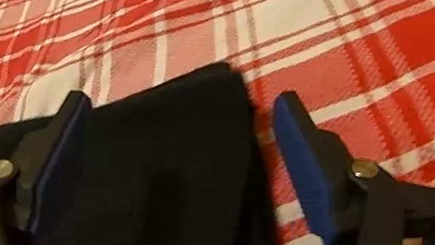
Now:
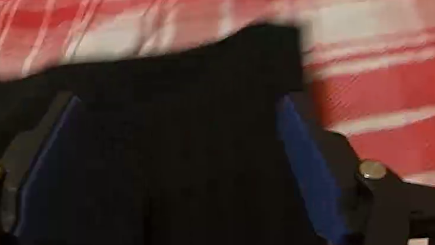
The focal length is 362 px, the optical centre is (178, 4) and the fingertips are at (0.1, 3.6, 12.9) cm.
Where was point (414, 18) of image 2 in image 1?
out of view
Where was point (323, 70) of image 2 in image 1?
[264, 67]
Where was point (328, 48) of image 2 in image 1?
[270, 43]
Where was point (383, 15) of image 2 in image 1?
out of view
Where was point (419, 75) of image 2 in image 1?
[377, 48]
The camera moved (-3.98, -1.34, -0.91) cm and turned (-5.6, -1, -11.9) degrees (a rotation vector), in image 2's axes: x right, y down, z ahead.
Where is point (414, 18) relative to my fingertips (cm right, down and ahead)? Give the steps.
Match in image 1: out of view, so can't triangulate
Depth ≈ 20.2 cm
Right of the camera ≈ 15.6 cm
Down from the camera ≈ 0.9 cm
Offset = (right, down, depth) - fingertips = (15.6, 0.9, 20.2) - (0.1, 3.6, 12.9) = (15.5, -2.7, 7.3) cm
Between the fingers? no
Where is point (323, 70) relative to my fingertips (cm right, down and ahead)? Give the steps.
Match in image 1: (264, 67)
Lens distortion: too large to triangulate
Depth ≈ 19.2 cm
Right of the camera ≈ 8.3 cm
Down from the camera ≈ 3.8 cm
Offset = (right, down, depth) - fingertips = (8.3, 3.8, 19.2) - (0.1, 3.6, 12.9) = (8.2, 0.2, 6.3) cm
Between the fingers? no
